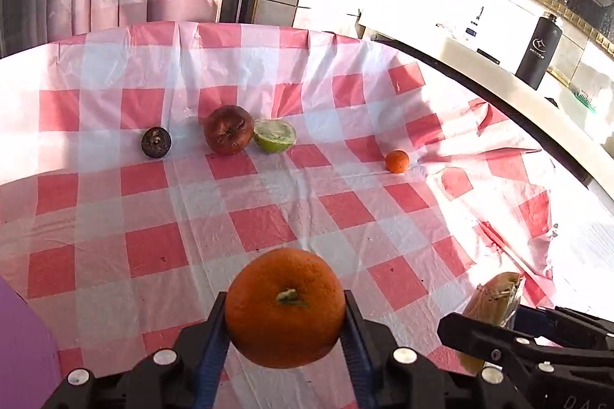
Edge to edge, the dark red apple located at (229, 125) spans 6.5cm.
